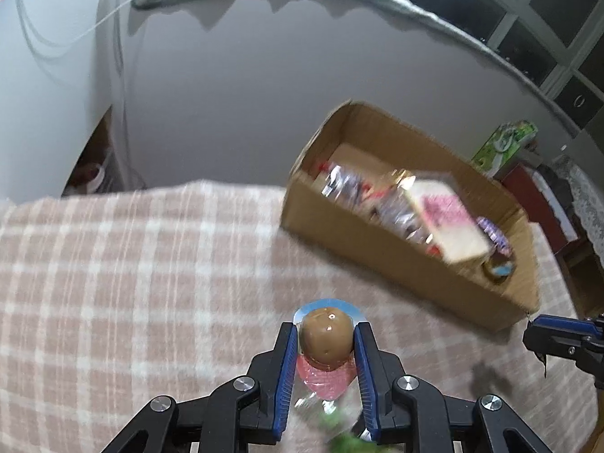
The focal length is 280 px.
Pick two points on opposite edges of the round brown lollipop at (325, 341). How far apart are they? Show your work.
Actual size ~ 2.9 cm
Edges: (325, 370), (327, 307)
Size in pixels = sqrt((327 - 325)**2 + (370 - 307)**2) = 63 px
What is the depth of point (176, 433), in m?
0.061
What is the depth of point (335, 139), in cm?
30.2
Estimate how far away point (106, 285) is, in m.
0.162
